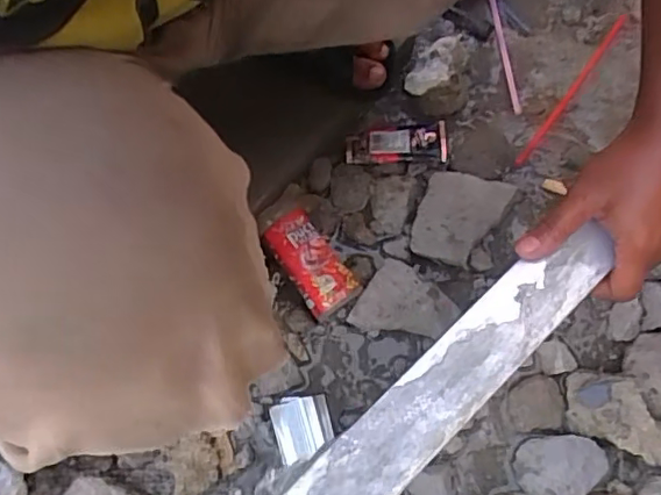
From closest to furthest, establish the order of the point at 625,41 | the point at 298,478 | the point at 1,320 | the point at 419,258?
1. the point at 1,320
2. the point at 298,478
3. the point at 419,258
4. the point at 625,41

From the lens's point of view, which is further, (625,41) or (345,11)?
(625,41)

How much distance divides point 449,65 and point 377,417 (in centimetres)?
44.4

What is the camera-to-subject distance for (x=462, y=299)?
2.297ft

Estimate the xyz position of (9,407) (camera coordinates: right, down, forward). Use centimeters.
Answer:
(-11.1, 5.6, 23.1)

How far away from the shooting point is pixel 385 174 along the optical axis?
0.726 m

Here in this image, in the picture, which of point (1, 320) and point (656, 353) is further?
point (656, 353)

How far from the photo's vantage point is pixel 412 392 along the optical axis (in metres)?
0.421

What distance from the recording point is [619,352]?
67.5 centimetres

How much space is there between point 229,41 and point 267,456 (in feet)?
1.289

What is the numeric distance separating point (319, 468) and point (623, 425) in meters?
0.366

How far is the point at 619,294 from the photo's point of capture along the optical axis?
454 millimetres

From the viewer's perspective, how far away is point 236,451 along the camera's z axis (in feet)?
2.118

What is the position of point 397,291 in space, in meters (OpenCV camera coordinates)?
(0.068, 0.044, 0.661)

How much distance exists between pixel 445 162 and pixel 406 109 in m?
0.093

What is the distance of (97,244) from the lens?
0.215 meters

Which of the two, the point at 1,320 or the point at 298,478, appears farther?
the point at 298,478

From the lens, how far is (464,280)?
70.3 centimetres

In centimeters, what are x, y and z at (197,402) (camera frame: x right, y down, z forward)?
(-4.9, 5.8, 24.3)

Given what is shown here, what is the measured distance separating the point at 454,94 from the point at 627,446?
0.412 metres

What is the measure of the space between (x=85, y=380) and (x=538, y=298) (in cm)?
32.0

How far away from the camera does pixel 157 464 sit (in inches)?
25.16

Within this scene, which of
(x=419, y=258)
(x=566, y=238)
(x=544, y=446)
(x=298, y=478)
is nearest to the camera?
(x=298, y=478)
